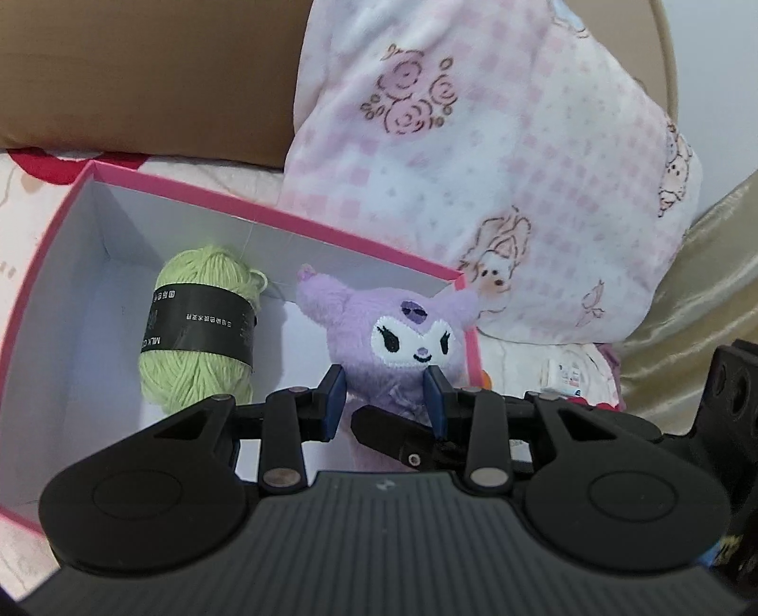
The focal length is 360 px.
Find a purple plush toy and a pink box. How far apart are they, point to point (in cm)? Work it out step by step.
Purple plush toy: at (383, 334), depth ~ 15.8 cm
Pink box: at (114, 227), depth ~ 19.6 cm
Difference in the image plane ~ 20.2 cm
Depth difference = 19.6 - 15.8 = 3.8 cm
Total distance = sqrt(difference in the image plane**2 + depth difference**2) = sqrt(20.2**2 + 3.8**2) = 20.6 cm
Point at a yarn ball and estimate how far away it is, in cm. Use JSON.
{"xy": [177, 379], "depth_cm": 17.7}
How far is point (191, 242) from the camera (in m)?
0.220
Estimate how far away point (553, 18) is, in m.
0.225
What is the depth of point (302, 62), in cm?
23.2
